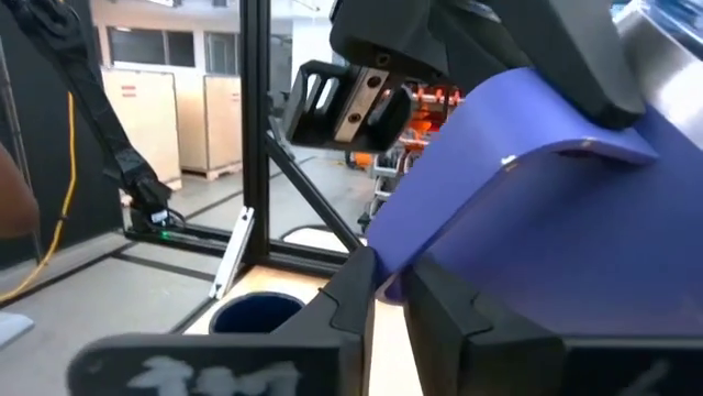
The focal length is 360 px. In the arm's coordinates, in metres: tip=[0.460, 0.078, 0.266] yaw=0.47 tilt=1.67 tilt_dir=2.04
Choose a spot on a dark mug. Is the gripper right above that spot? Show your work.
Dark mug: pixel (257, 311)
Where the gripper would land: (387, 260)
Error right in the picture ≈ -0.104 m
Error up in the picture ≈ 0.246 m, ignoring height (the point only appears below the landing spot because of the viewpoint)
Picture right, in the arm's axes = (cos(yaw), sin(yaw)) = (cos(0.47), sin(0.47)) = (0.892, 0.453)
Picture up, in the arm's axes = (-sin(yaw), cos(yaw)) = (-0.453, 0.892)
Move = error right × picture right + error up × picture up = -0.104 × (0.892, 0.453) + 0.246 × (-0.453, 0.892) = (-0.204, 0.172) m
Goal = tip + move = (0.460, 0.078) + (-0.204, 0.172) = (0.256, 0.250) m
Length of the move = √((-0.204)² + 0.172²) = 0.267 m
Lined up (within 0.02 m)? 0.267 ≥ 0.02, so no
